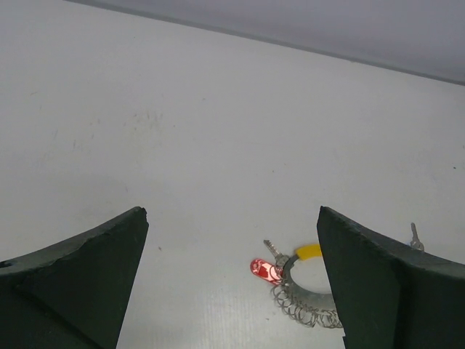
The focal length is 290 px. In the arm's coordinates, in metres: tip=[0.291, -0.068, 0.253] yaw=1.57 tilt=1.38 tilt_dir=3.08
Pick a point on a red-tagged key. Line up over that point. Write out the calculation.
Red-tagged key: pixel (264, 269)
Going straight down, the gripper lands at: (178, 279)
Offset right in the image ≈ 0.111 m
Offset up in the image ≈ 0.019 m
Image right, in the arm's axes = (cos(yaw), sin(yaw)) = (cos(1.57), sin(1.57)) = (0.001, 1.000)
Image up, in the arm's axes = (-sin(yaw), cos(yaw)) = (-1.000, 0.001)
Move = offset right × image right + offset up × image up = 0.111 × (0.001, 1.000) + 0.019 × (-1.000, 0.001) = (-0.019, 0.111) m
Target = tip + move = (0.291, -0.068) + (-0.019, 0.111) = (0.272, 0.043) m
Length of the move = √((-0.019)² + 0.111²) = 0.113 m
Lined up to begin with (within 0.02 m)? 0.113 ≥ 0.02, so no
